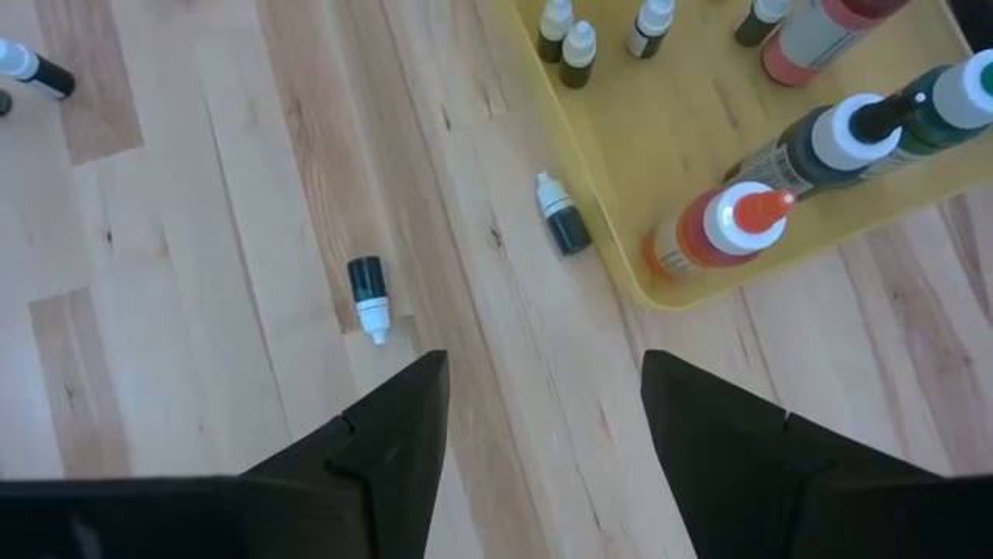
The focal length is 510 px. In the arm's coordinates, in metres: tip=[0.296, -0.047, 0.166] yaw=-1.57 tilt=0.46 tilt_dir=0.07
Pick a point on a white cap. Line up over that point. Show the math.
White cap: pixel (964, 87)
Where the gripper would land: (527, 348)
Gap right in the image ≈ 0.170 m
Gap up in the image ≈ 0.105 m
Image right, in the arm's axes = (cos(yaw), sin(yaw)) = (cos(-1.57), sin(-1.57)) = (0.001, -1.000)
Image up, in the arm's axes = (-sin(yaw), cos(yaw)) = (1.000, 0.001)
Move = gap right × image right + gap up × image up = 0.170 × (0.001, -1.000) + 0.105 × (1.000, 0.001) = (0.105, -0.170) m
Target = tip + move = (0.296, -0.047) + (0.105, -0.170) = (0.401, -0.217) m
Distance to move = √(0.105² + (-0.170)²) = 0.200 m
Lined up already (within 0.02 m)? 0.200 ≥ 0.02, so no
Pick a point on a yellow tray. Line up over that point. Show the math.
Yellow tray: pixel (674, 114)
Where the gripper would land: (527, 348)
Gap right in the image ≈ 0.086 m
Gap up in the image ≈ 0.137 m
Image right, in the arm's axes = (cos(yaw), sin(yaw)) = (cos(-1.57), sin(-1.57)) = (0.001, -1.000)
Image up, in the arm's axes = (-sin(yaw), cos(yaw)) = (1.000, 0.001)
Move = gap right × image right + gap up × image up = 0.086 × (0.001, -1.000) + 0.137 × (1.000, 0.001) = (0.137, -0.086) m
Target = tip + move = (0.296, -0.047) + (0.137, -0.086) = (0.433, -0.133) m
Distance to move = √(0.137² + (-0.086)²) = 0.162 m
Lined up already (within 0.02 m)? 0.162 ≥ 0.02, so no
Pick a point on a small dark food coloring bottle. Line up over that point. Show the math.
Small dark food coloring bottle: pixel (563, 218)
Where the gripper would land: (527, 348)
Gap right in the image ≈ 0.020 m
Gap up in the image ≈ 0.071 m
Image right, in the arm's axes = (cos(yaw), sin(yaw)) = (cos(-1.57), sin(-1.57)) = (0.001, -1.000)
Image up, in the arm's axes = (-sin(yaw), cos(yaw)) = (1.000, 0.001)
Move = gap right × image right + gap up × image up = 0.020 × (0.001, -1.000) + 0.071 × (1.000, 0.001) = (0.071, -0.020) m
Target = tip + move = (0.296, -0.047) + (0.071, -0.020) = (0.367, -0.067) m
Distance to move = √(0.071² + (-0.020)²) = 0.074 m
Lined up already (within 0.02 m)? 0.074 ≥ 0.02, so no
